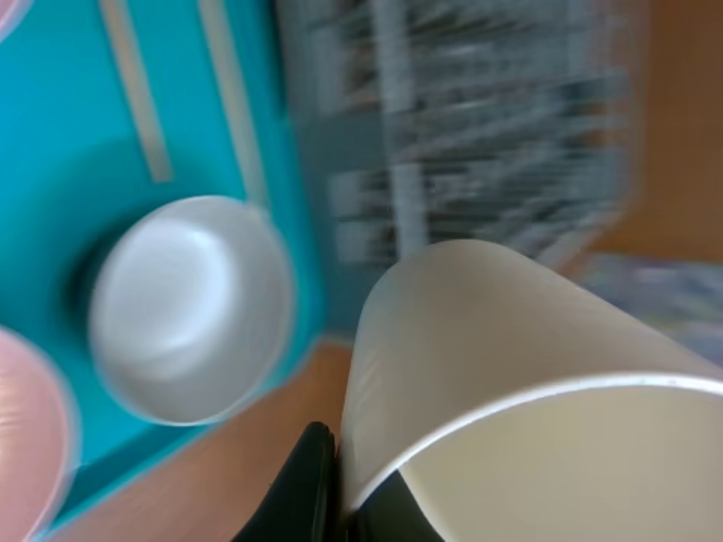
Question: From where this photo was taken, how far away is point (558, 190)?
[A] 68.1cm
[B] 35.8cm
[C] 245.6cm
[D] 129.3cm
Answer: A

Question: Which sits in front relative to the camera, point (710, 91) or point (229, 312)?
[A] point (710, 91)
[B] point (229, 312)
Answer: B

Question: What is the distance between the camera and point (660, 116)?
[A] 154.9cm
[B] 693.4cm
[C] 327.7cm
[D] 73.2cm
Answer: D

Question: closer to camera: point (295, 196) or point (86, 344)?
[A] point (86, 344)
[B] point (295, 196)
Answer: A

Question: how far away is point (592, 325) from the camera in this shot
[A] 12.8cm
[B] 7.5cm
Answer: B

Question: How far do you reckon point (229, 312) is from point (592, 325)?
[A] 26.7cm
[B] 38.7cm
[C] 18.4cm
Answer: A

Question: How far is point (295, 196) located from point (710, 91)?
[A] 30.5cm
[B] 66.0cm
Answer: B

